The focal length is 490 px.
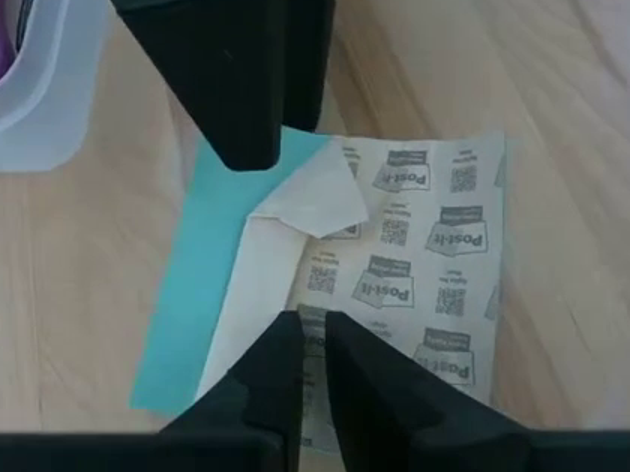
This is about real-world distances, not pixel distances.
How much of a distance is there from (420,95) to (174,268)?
7.3 cm

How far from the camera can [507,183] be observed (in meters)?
0.11

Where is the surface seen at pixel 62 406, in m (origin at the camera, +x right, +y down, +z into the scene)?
(-0.058, 0.039, 0.105)

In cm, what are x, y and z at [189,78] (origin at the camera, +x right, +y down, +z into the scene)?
(-2.5, -3.2, 9.7)

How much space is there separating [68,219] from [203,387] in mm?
57

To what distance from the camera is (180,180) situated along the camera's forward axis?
12.0 centimetres

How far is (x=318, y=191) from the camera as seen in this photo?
11.4cm

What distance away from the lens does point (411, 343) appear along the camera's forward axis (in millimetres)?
104

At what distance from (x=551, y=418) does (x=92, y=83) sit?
13.8 centimetres

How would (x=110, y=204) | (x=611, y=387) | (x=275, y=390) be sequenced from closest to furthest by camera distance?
(x=275, y=390)
(x=611, y=387)
(x=110, y=204)

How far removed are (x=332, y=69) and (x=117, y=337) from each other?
8.5 cm

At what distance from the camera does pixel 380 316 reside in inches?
4.16

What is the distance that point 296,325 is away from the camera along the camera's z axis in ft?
0.32

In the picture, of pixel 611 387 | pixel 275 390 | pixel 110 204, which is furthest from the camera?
pixel 110 204

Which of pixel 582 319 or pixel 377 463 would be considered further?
pixel 582 319

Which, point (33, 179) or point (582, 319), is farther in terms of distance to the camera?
point (33, 179)

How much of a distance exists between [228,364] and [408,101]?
0.08m

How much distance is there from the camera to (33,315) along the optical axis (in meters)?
0.11

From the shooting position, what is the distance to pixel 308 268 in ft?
0.36

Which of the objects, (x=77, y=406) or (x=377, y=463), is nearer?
(x=377, y=463)

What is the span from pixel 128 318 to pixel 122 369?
12 mm

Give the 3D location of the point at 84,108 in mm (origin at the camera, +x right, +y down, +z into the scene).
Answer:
(-63, -35, 128)

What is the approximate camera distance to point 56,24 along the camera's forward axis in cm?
12.0
